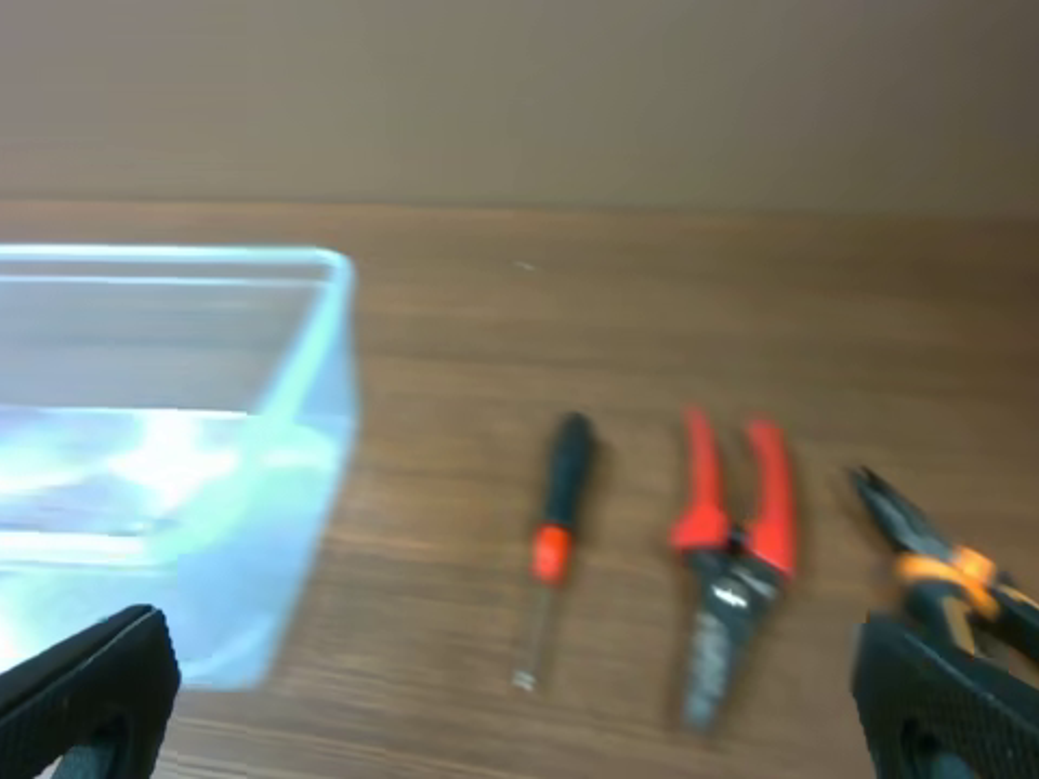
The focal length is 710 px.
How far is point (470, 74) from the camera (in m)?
0.559
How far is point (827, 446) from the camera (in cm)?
36.5
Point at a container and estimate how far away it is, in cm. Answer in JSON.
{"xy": [98, 403], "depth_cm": 40.3}
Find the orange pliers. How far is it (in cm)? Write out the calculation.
Location: (737, 559)
Endpoints: (691, 569), (793, 569)
Apparent size = 793 - 691 = 102 px
True size: about 4.2 cm
Depth = focal length * true size / apparent size = 710 * 4.2 / 102 = 29.2 cm
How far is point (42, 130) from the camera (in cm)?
63.2
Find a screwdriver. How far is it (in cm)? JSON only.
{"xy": [570, 457], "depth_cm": 34.9}
